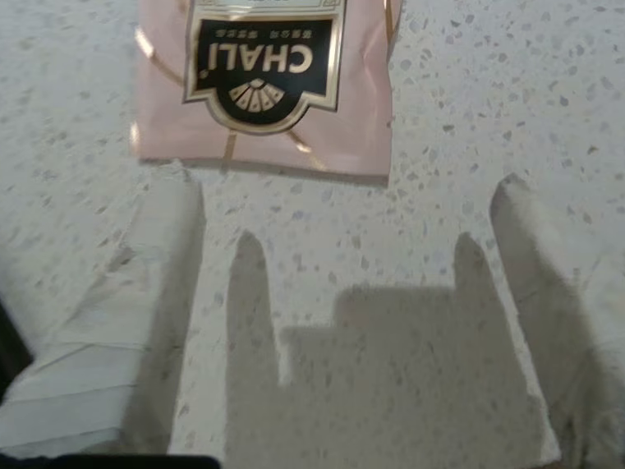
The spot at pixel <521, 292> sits 10.8cm from the camera.
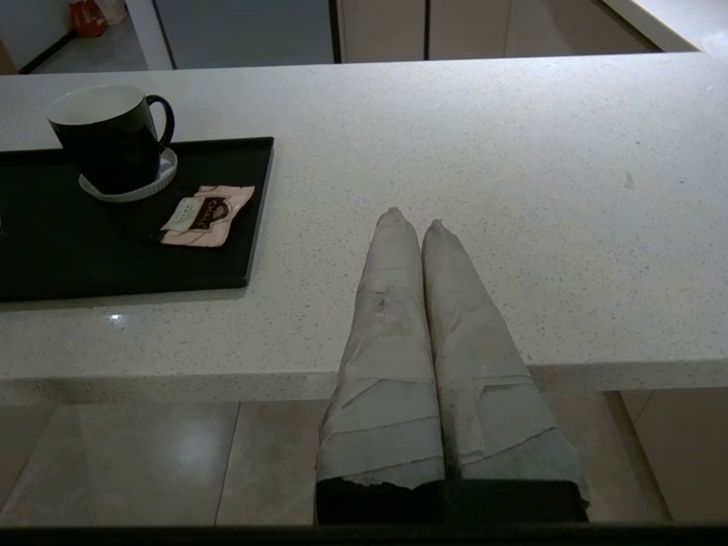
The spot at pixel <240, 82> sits 72.8cm from the camera.
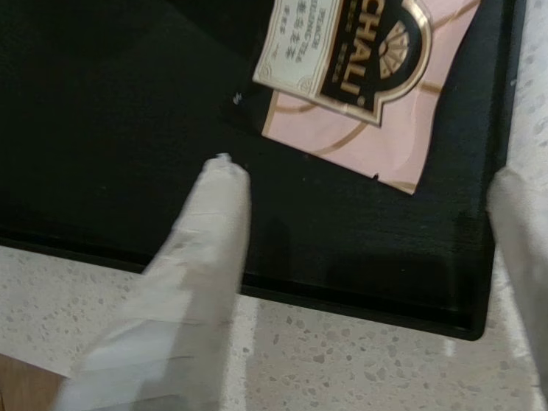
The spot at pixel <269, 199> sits 20.0cm from the camera.
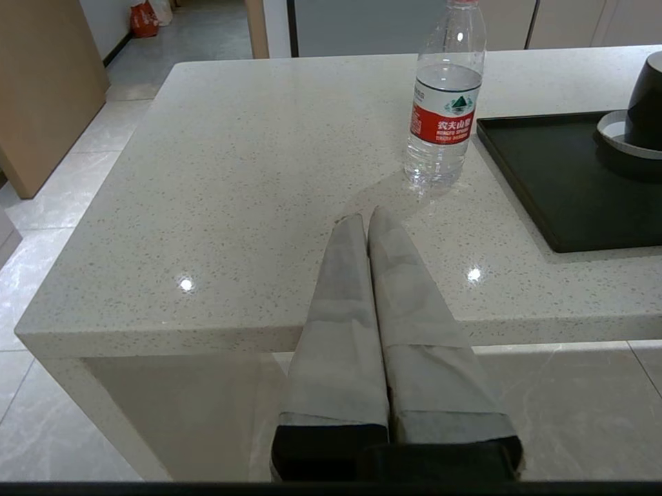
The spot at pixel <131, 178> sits 52.5cm from the camera.
